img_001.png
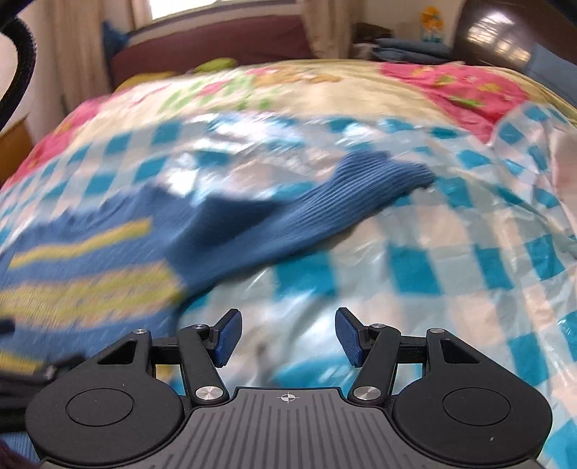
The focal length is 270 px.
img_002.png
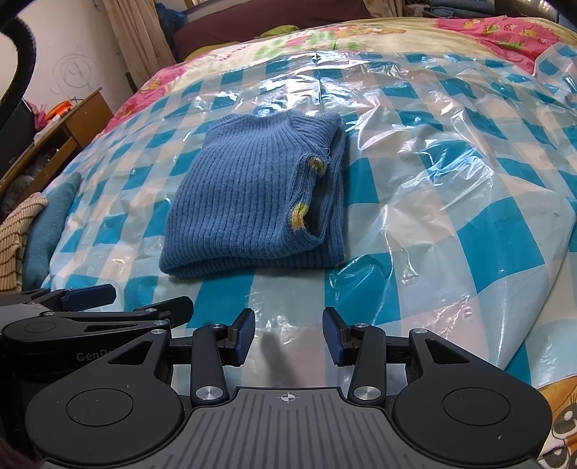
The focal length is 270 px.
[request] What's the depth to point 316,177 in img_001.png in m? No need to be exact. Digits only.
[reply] 0.33
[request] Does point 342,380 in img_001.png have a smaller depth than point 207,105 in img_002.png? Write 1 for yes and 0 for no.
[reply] 1
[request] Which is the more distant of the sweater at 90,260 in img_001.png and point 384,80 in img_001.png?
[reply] point 384,80 in img_001.png
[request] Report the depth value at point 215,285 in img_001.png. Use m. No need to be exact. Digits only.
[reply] 0.22
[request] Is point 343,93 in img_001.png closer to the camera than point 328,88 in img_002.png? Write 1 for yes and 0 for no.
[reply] 0
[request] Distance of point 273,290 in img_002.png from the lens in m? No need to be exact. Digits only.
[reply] 0.20
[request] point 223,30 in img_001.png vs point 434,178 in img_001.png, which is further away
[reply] point 223,30 in img_001.png
